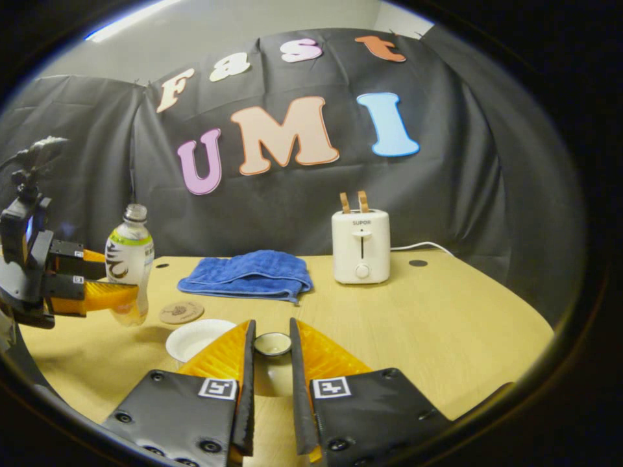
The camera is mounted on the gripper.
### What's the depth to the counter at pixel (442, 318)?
27.3 centimeters

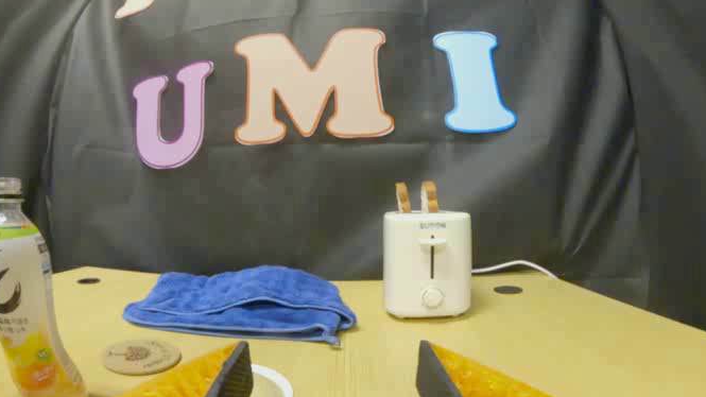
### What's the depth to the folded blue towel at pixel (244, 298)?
45.0 centimeters

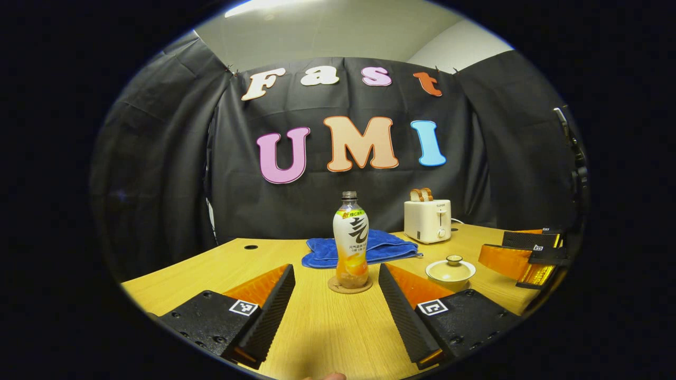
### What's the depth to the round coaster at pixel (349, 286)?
26.4 centimeters

